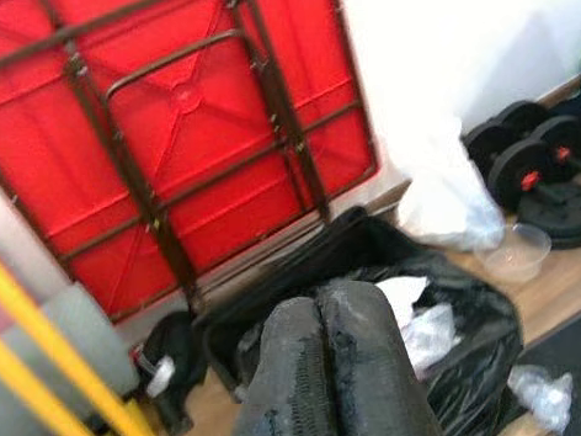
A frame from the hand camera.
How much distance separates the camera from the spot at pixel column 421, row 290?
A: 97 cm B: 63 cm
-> A
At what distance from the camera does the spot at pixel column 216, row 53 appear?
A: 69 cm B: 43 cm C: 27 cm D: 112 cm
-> D
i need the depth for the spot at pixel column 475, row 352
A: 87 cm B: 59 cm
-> A
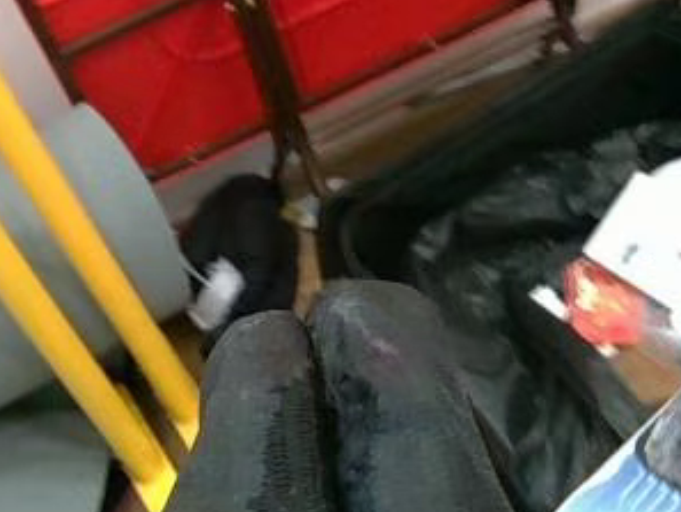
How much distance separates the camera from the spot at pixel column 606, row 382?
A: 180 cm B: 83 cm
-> B
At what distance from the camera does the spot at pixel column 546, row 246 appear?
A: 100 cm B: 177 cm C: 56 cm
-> A
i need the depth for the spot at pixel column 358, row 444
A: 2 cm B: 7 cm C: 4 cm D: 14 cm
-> B
